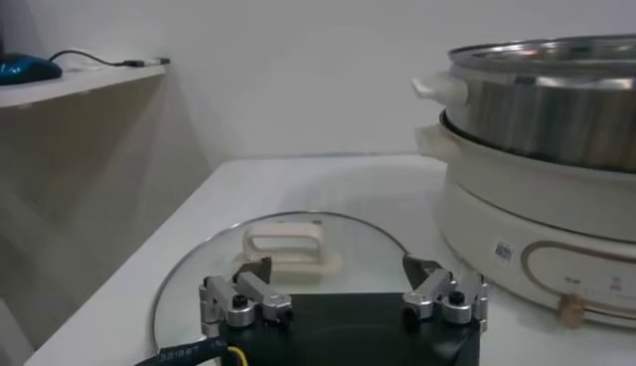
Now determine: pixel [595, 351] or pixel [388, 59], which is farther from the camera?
pixel [388, 59]

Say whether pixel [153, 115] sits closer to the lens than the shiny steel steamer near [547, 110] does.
no

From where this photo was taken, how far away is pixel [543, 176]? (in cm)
25.7 centimeters

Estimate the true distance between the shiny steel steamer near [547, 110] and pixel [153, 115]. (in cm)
71.9 centimeters

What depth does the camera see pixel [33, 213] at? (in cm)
85.6 centimeters

